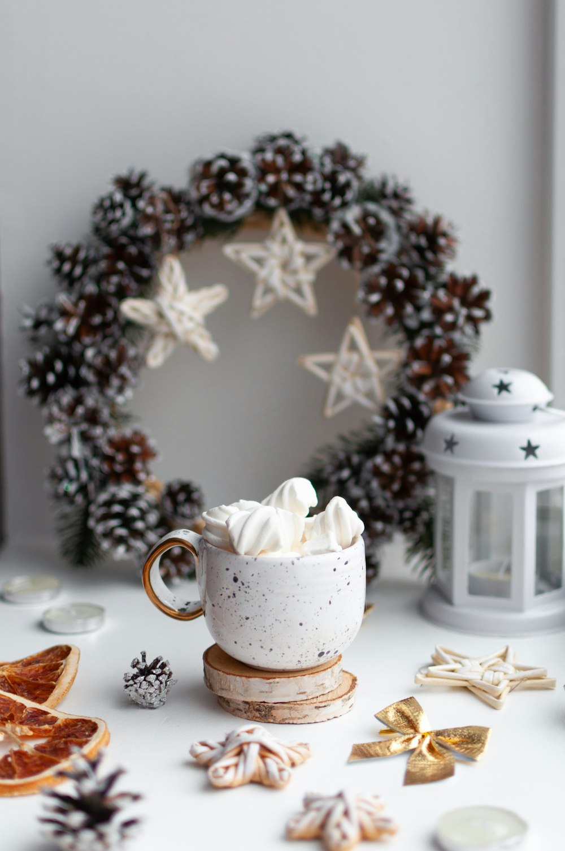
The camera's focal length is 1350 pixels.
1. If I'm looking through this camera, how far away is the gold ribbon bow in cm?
approx. 66.2 centimeters
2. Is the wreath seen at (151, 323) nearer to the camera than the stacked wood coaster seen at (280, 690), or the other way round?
the stacked wood coaster
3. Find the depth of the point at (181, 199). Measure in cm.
approx. 91.1 centimeters
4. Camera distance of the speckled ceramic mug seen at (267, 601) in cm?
approx. 66.3 centimeters
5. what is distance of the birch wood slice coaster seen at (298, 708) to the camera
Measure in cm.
approx. 68.4 centimeters
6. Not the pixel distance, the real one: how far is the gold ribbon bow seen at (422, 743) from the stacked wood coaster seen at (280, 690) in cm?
approx. 7.6 centimeters
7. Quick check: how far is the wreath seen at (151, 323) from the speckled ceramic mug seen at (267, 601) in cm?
approx. 30.4 centimeters
